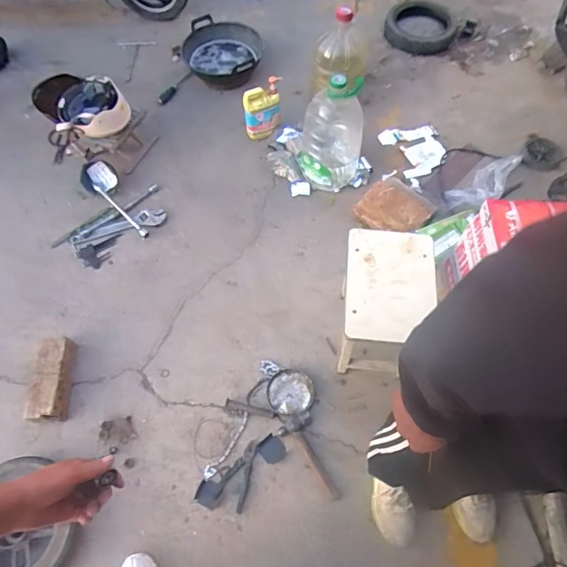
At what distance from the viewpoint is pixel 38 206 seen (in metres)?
1.72

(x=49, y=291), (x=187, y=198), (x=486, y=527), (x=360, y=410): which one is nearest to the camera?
(x=486, y=527)

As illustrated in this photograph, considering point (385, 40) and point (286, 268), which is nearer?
point (286, 268)

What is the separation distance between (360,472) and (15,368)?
1126mm

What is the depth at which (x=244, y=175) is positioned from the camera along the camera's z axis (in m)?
1.83

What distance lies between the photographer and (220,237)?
1.70 meters

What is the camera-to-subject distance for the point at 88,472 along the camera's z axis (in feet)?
1.90

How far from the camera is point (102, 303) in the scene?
154.7 cm

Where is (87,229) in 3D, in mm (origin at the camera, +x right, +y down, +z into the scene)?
(-717, -198, 1660)

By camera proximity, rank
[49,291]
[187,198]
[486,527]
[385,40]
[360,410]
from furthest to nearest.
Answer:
[385,40], [187,198], [49,291], [360,410], [486,527]

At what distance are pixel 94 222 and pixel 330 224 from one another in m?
0.88

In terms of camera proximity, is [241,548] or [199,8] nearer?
[241,548]

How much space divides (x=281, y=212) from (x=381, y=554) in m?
1.16

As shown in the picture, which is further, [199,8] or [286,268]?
[199,8]

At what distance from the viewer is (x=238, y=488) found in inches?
50.85

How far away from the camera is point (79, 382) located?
4.738ft

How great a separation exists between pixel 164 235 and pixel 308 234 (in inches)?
21.17

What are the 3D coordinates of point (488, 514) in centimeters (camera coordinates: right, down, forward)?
(53.8, 60.6, 119.2)

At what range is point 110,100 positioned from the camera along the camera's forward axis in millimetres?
1565

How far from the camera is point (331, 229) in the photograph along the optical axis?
168.1 centimetres

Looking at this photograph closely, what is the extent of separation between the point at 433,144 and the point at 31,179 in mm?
1638

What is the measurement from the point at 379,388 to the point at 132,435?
759mm

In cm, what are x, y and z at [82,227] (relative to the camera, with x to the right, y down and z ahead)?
(-73.8, -20.4, 166.5)
